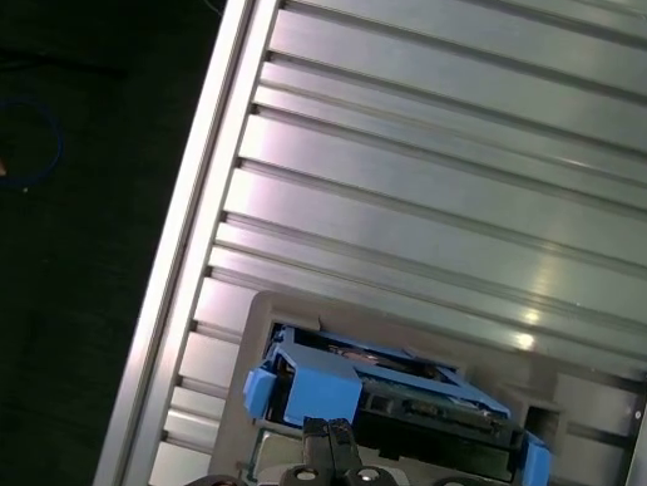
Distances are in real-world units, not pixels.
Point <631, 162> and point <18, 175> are 1.240 m apart.
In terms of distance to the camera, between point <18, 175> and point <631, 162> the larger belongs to point <18, 175>.
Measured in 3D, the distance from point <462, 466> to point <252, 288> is 0.194 m.
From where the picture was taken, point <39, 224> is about 1.146 m away.
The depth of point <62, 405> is 1.136 m.
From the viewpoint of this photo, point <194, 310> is 0.348 m away.
